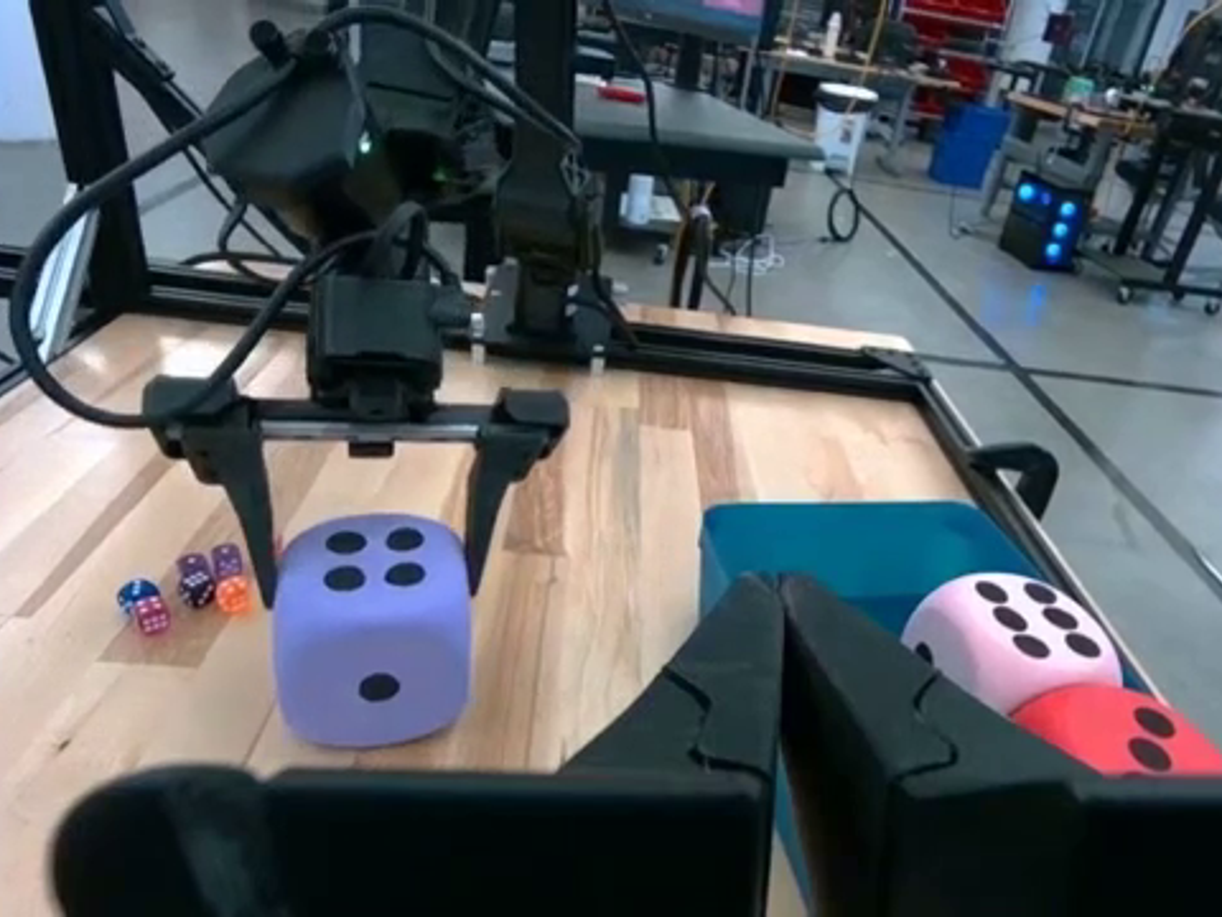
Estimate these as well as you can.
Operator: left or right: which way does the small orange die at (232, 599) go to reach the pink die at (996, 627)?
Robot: Right.
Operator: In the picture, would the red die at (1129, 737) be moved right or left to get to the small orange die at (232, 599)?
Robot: Left.
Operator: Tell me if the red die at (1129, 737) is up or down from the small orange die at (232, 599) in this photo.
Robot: Down.
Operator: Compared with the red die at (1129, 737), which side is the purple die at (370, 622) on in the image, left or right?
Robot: Left.
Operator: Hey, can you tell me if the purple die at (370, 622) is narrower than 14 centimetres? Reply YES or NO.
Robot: YES.
